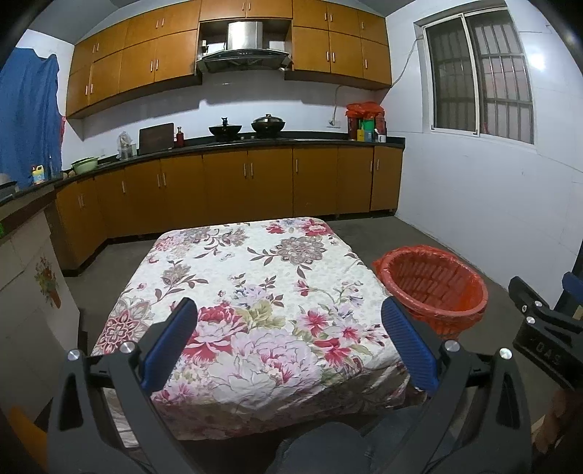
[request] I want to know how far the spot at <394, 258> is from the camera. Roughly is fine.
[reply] 53 centimetres.
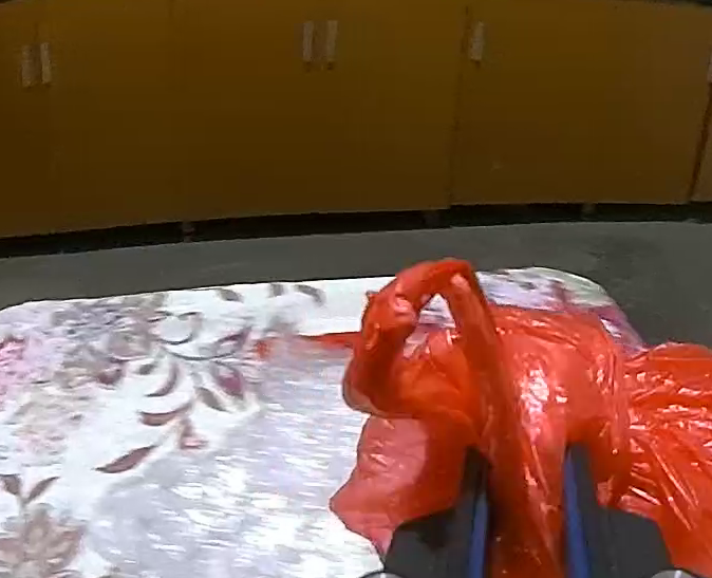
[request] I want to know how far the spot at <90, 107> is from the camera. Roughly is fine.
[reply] 158 centimetres.
